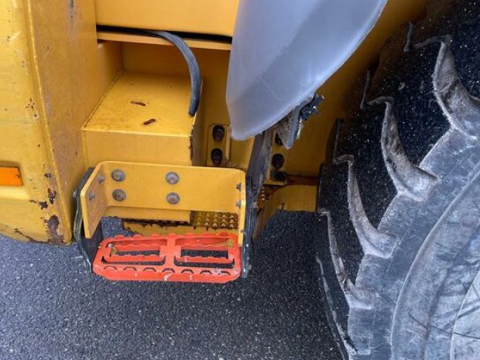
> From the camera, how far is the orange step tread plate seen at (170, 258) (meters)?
The camera is 1.779 m from the orange step tread plate seen at (170, 258).
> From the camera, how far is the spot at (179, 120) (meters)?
The camera is 1.807 m from the spot at (179, 120).
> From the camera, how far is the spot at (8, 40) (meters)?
The camera is 1.461 m from the spot at (8, 40).
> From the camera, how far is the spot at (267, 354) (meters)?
The camera is 2.332 m from the spot at (267, 354).
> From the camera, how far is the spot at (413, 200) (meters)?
The camera is 1.539 m from the spot at (413, 200).
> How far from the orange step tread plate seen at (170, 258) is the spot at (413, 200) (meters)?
~0.584 m
